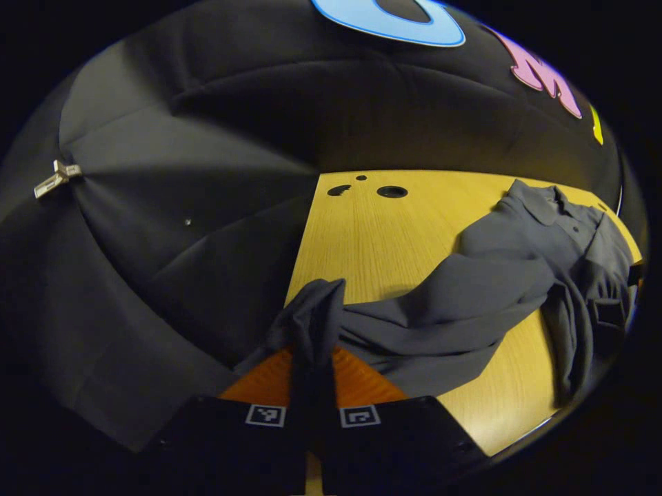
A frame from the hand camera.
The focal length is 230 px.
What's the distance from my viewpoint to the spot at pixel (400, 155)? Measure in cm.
42.3 centimeters
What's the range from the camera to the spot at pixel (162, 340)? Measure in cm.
31.6 centimeters
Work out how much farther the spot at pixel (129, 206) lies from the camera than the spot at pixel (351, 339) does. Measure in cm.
13.3 centimeters
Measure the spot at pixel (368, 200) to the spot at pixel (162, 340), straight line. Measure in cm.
50.1 centimeters
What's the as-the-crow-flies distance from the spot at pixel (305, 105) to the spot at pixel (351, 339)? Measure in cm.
40.8 centimeters
